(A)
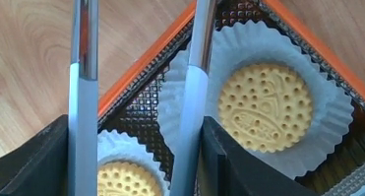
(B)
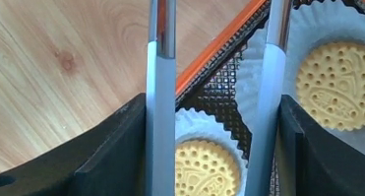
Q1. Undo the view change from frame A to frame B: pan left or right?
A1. Right

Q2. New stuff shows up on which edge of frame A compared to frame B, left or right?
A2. Right

